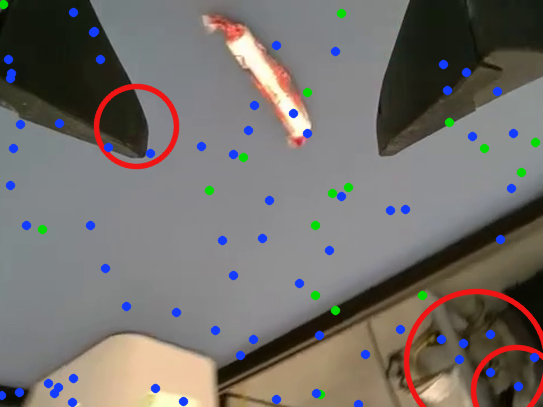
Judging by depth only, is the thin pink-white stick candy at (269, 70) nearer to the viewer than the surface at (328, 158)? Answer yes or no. Yes.
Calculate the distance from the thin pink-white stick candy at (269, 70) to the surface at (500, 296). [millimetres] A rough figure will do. Roughly 2461 mm.
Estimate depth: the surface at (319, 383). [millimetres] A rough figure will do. Roughly 2854 mm.
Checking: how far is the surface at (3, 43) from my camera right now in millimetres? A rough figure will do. Roughly 63 mm.
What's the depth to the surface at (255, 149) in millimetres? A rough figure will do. Roughly 220 mm.
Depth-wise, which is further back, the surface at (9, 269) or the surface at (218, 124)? The surface at (9, 269).
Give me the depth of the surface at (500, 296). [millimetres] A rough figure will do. Roughly 2111 mm.
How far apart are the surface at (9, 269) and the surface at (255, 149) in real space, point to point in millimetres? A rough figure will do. Roughly 211 mm.
